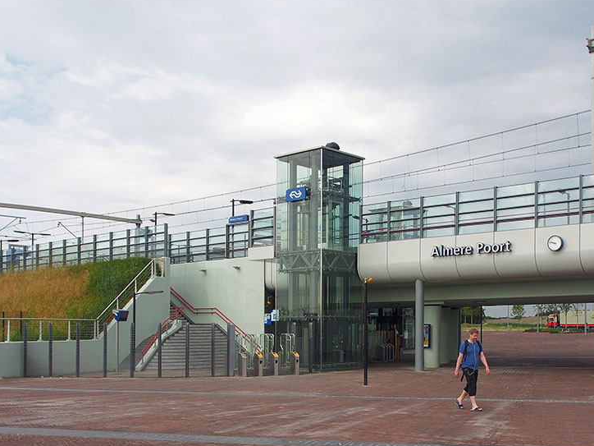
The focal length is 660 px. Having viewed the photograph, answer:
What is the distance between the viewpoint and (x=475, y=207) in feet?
84.5

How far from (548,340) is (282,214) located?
40.8 metres

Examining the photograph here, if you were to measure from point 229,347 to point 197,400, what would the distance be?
1037cm

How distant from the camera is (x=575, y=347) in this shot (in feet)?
153

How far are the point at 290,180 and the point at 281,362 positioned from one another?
8141 mm

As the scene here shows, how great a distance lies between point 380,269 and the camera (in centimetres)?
2871

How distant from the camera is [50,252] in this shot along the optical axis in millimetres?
4799

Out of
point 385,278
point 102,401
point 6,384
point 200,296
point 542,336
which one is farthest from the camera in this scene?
point 542,336

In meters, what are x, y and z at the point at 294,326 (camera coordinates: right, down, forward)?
(-0.07, 4.55, 28.72)

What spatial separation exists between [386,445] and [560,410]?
5931 millimetres

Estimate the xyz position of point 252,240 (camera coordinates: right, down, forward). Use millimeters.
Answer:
(-2272, 919, 34375)

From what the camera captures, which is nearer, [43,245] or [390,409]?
[43,245]

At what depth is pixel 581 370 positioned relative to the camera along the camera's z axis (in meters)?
26.4

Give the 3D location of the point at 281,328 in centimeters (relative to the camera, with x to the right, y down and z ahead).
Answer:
(-69, 473, 2943)

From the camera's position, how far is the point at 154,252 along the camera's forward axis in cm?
3940

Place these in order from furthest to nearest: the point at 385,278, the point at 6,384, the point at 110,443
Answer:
the point at 385,278 > the point at 6,384 > the point at 110,443

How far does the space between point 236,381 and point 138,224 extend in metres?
20.7

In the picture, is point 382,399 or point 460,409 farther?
point 382,399

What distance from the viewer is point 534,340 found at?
60.6m

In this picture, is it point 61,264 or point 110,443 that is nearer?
point 61,264

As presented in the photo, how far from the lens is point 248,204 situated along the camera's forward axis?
1427 inches

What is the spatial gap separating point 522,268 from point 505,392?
741 centimetres

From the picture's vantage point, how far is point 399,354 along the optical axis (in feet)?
132
